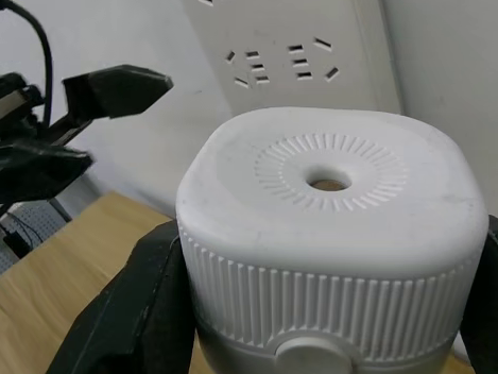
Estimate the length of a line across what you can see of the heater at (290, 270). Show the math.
Actual size ≈ 4.9 cm
Edges: (187, 270), (476, 270)
Size in pixels = 476 − 187 = 289 px
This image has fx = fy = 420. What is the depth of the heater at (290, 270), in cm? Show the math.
Depth = focal length × actual size / size in pixels = 420 × 4.9 / 289 = 7.1 cm
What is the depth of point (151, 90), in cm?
22.4
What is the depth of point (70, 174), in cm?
17.1
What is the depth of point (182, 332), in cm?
7.5
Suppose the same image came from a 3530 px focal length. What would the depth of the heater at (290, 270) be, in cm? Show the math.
Depth = focal length × actual size / size in pixels = 3530 × 4.9 / 289 = 59.9 cm
